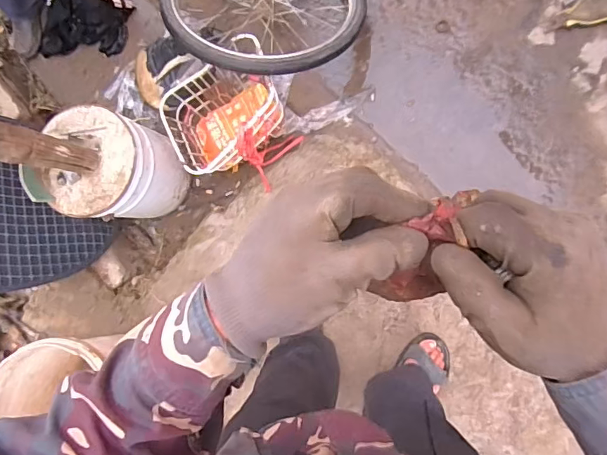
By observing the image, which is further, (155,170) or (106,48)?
(106,48)

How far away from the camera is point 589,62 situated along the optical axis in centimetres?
136.9

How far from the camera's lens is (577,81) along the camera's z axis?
1367 millimetres

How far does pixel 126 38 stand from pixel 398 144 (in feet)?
3.18

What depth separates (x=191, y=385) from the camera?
0.29 m

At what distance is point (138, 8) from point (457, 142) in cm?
112.6

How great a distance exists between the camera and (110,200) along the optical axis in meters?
1.19

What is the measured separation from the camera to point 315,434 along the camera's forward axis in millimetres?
575

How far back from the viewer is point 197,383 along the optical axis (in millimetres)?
296

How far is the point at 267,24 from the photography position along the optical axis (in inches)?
52.44

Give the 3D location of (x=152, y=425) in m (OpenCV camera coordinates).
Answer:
(-0.090, 0.118, 0.293)

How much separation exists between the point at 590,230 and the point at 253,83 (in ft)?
4.30

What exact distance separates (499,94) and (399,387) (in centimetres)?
84.6

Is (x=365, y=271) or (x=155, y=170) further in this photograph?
(x=155, y=170)

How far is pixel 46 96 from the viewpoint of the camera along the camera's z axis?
1.61 metres

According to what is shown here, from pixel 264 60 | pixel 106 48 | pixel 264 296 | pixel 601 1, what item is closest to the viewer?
pixel 264 296

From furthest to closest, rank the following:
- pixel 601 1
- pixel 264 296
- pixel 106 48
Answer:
pixel 106 48 > pixel 601 1 > pixel 264 296

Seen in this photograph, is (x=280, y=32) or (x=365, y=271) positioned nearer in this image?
(x=365, y=271)

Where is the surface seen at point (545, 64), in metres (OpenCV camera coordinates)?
(0.674, -0.455, 1.389)

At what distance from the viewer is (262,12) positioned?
1339mm

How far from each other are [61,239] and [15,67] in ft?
2.56

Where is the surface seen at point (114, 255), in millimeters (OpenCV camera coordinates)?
(-561, 82, 1442)
